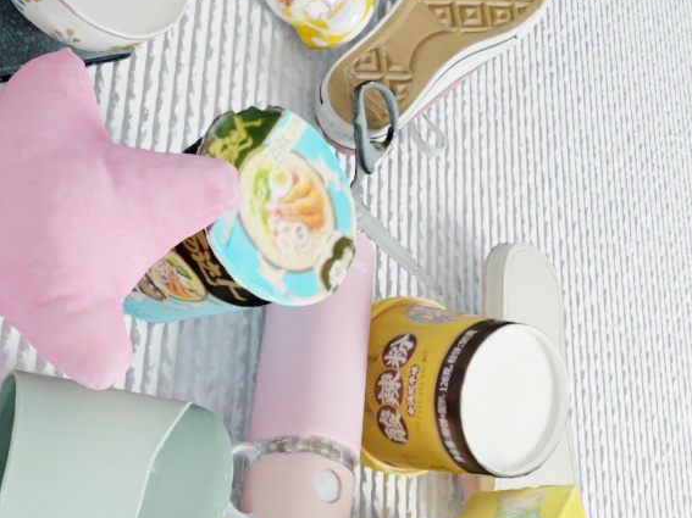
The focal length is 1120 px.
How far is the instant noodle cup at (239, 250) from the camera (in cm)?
61.2
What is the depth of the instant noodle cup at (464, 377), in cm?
70.8
